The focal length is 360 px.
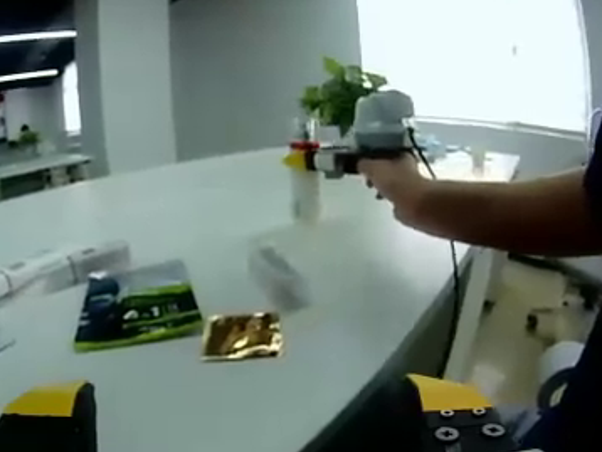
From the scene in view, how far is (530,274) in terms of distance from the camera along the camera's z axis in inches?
81.68

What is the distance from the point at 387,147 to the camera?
42.5 cm

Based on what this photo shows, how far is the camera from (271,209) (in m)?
0.66

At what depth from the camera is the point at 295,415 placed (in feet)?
0.66

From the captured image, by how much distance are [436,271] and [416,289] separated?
0.188 feet

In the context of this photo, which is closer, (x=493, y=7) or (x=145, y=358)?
(x=145, y=358)

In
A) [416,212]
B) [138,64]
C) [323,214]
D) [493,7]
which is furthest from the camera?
[138,64]

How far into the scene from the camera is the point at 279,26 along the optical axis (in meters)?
2.81

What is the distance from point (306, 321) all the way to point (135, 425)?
169 mm

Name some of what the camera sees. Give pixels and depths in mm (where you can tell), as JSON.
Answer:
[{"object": "gold sachet", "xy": [242, 338], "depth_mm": 277}, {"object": "white tube", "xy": [46, 273], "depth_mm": 347}, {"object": "bottle", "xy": [305, 189], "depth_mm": 533}, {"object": "white table", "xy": [192, 420], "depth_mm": 191}, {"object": "clear flat packet", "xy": [276, 268]}, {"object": "green sachet", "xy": [138, 315], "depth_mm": 300}]

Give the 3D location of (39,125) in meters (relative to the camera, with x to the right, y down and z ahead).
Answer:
(-3.621, -1.452, 3.895)

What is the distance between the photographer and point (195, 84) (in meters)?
3.60

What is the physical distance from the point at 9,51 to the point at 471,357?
6167 millimetres

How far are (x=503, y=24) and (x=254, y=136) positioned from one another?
242.5 cm

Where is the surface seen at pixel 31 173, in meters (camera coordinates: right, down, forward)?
(-2.128, -0.423, 2.233)

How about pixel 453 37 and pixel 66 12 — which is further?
pixel 66 12

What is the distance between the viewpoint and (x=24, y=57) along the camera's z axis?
142.69 inches

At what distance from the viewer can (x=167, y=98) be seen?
9.403ft
